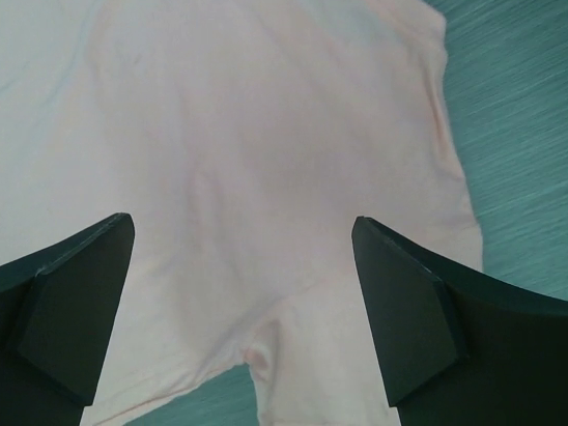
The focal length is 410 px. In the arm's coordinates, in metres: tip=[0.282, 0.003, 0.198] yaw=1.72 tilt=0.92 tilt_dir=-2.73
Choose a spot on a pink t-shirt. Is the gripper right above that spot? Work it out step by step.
Pink t-shirt: at (228, 86)
Going straight down, the gripper lands at: (315, 201)
Gap right in the picture ≈ -0.074 m
Gap up in the picture ≈ 0.096 m
Picture right, in the arm's axes = (cos(yaw), sin(yaw)) = (cos(1.72), sin(1.72)) = (-0.149, 0.989)
Picture up, in the arm's axes = (-sin(yaw), cos(yaw)) = (-0.989, -0.149)
Move = gap right · picture right + gap up · picture up = -0.074 · (-0.149, 0.989) + 0.096 · (-0.989, -0.149) = (-0.084, -0.087) m
New position = tip + move = (0.282, 0.003) + (-0.084, -0.087) = (0.198, -0.084) m
Length of the move = √((-0.084)² + (-0.087)²) = 0.121 m
Lined up (within 0.02 m)? 0.121 ≥ 0.02, so no
